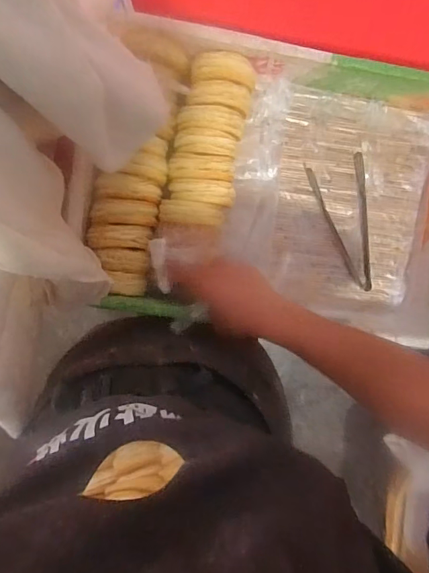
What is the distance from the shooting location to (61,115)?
13.76 inches

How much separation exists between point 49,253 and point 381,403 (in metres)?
0.37

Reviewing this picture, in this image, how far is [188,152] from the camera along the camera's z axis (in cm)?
65.5

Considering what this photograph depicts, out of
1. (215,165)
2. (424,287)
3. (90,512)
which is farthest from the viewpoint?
(424,287)

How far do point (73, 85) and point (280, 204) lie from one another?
1.548ft

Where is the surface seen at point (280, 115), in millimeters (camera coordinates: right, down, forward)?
(112, -286, 722)

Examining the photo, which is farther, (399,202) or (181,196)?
(399,202)

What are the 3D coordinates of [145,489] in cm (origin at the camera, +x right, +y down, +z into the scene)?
(-4.5, 13.3, 29.1)

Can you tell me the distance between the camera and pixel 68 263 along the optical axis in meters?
0.48

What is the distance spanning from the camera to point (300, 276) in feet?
2.50

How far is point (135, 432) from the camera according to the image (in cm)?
35.2

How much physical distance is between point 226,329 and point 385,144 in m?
0.44

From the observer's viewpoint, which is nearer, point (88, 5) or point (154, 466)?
point (154, 466)

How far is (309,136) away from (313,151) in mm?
27

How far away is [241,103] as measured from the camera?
0.65 m

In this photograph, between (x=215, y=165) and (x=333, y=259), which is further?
(x=333, y=259)

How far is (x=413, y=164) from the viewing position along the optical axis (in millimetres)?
748

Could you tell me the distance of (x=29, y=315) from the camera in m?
0.61

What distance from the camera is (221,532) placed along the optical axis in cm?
27.7

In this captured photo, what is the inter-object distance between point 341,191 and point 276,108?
0.18 m

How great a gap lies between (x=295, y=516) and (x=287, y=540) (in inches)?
0.83

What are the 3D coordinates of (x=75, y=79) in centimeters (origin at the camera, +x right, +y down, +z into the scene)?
(-10.2, -15.3, 32.9)

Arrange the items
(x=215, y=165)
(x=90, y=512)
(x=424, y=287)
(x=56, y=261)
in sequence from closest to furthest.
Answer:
(x=90, y=512), (x=56, y=261), (x=215, y=165), (x=424, y=287)
